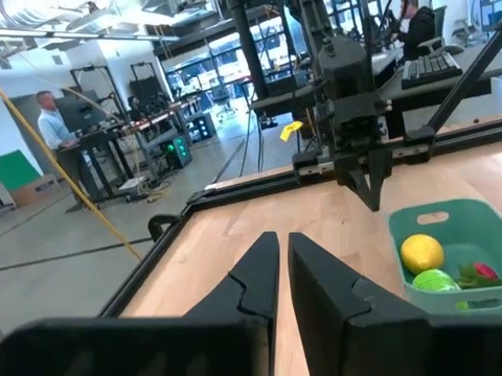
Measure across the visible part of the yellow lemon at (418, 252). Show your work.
True size: about 4.1 cm
Edge pixels: (401, 258), (441, 246)
Size in pixels = sqrt((441 - 401)^2 + (258 - 246)^2) = 42 px
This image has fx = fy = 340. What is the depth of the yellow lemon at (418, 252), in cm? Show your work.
Depth = focal length * true size / size in pixels = 340 * 4.1 / 42 = 33.2 cm
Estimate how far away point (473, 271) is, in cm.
31.6
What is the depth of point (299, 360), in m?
0.319
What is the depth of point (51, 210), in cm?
525.8
